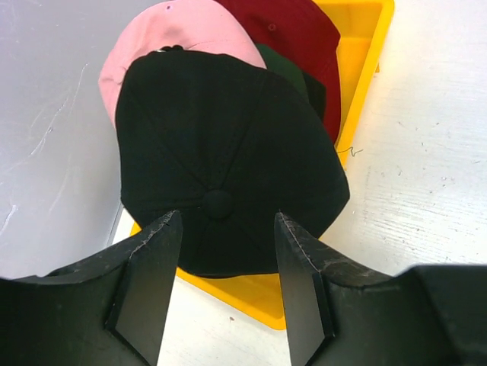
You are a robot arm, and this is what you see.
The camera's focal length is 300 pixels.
If the items were numbered upward starting from the bottom of the picture, which of the black cap at (224, 145) or the pink cap at (202, 26) gets the larger number?
=> The pink cap
With pixel columns counted from the left edge, is the centre column minus the yellow tray at (362, 20)'s column negative or positive?
=> Negative
